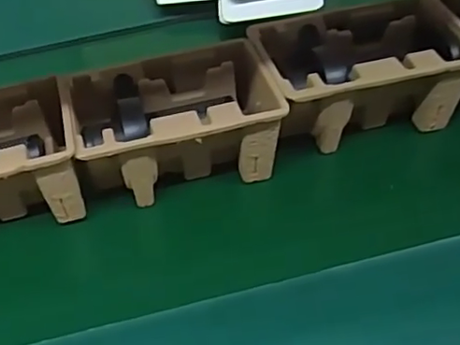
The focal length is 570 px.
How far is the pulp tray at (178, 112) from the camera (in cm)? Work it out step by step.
Endpoints: (74, 151), (288, 103)
Physical span ≈ 25.0 cm
Span in the image = √((288 - 74)² + (151 - 103)²) = 219 px
Depth = focal length · physical span / span in the image = 570 · 25.0 / 219 = 65.1 cm
